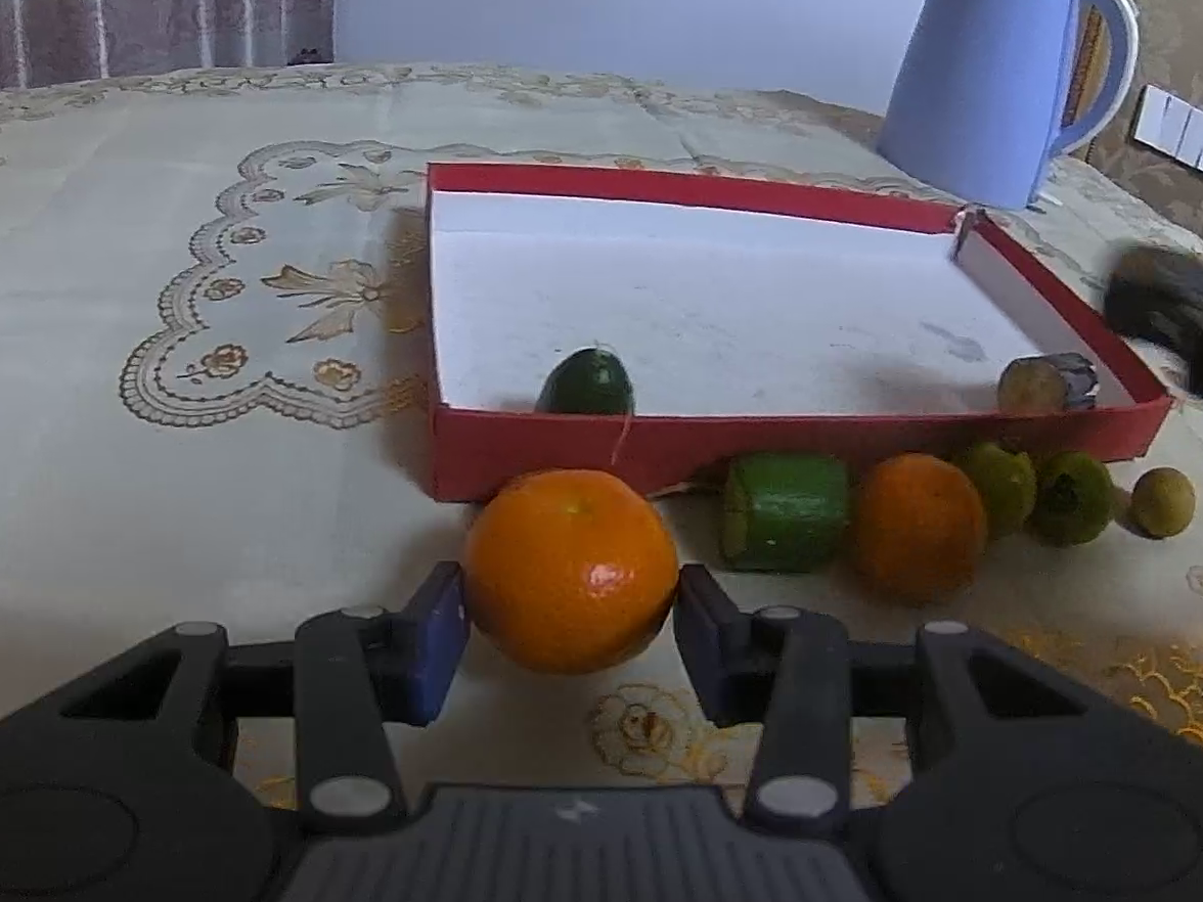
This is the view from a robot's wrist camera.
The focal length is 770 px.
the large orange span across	0.04 metres
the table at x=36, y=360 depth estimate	0.24 metres
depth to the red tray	0.21 metres
